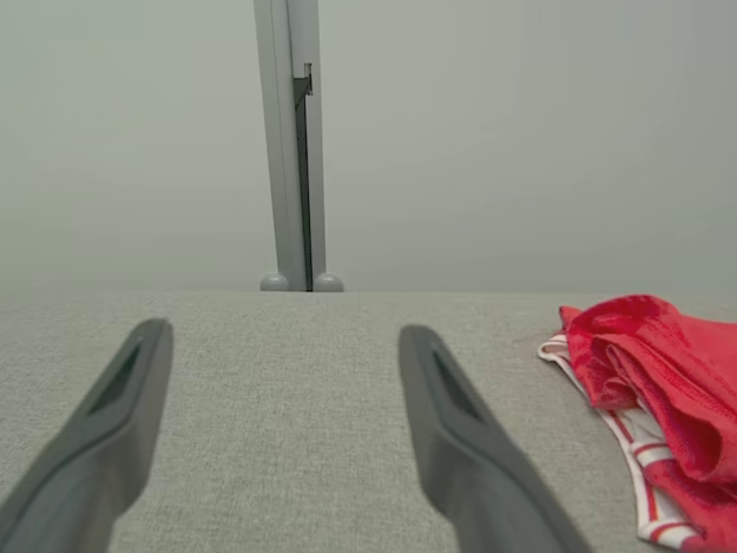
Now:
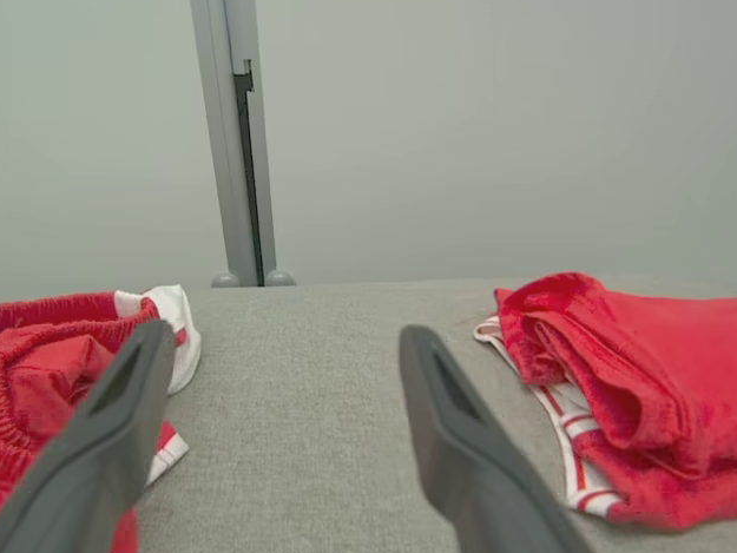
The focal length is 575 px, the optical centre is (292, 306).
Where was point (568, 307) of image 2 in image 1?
[639, 330]
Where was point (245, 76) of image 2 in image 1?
[304, 79]
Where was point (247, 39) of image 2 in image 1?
[308, 42]
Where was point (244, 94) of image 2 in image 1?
[303, 98]
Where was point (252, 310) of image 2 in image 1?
[311, 317]
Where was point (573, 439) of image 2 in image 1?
[645, 467]
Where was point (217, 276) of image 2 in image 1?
[266, 277]
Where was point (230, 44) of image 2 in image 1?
[291, 46]
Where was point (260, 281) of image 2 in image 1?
[308, 285]
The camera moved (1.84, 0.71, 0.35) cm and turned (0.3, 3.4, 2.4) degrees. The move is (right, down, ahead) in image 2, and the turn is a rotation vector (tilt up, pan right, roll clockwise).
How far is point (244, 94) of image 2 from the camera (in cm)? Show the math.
Match in image 1: (303, 98)
Lens distortion: small
With the camera's turn undone = (303, 98) rotated by (-0.3, -3.4, -2.4) degrees = (260, 102)
Disparity in x = 260 - 244 = 16 px
Pixels from centre = 260 - 292 = -32 px
Depth = (focal length * move right - pixels from centre * move ahead) / disparity = (575 * 1.84 - (-32) * 0.35) / 16 = (1058 - (-11.2)) / 16 = 1069.2 / 16 = 66.8 cm
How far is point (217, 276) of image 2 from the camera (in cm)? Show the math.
Match in image 1: (266, 277)
Lens distortion: small
With the camera's turn undone = (266, 277) rotated by (-0.3, -3.4, -2.4) degrees = (231, 282)
Disparity in x = 231 - 217 = 14 px
Pixels from centre = 231 - 292 = -61 px
Depth = (focal length * move right - pixels from centre * move ahead) / disparity = (575 * 1.84 - (-61) * 0.35) / 14 = (1058 - (-21.35)) / 14 = 1079.35 / 14 = 77.1 cm
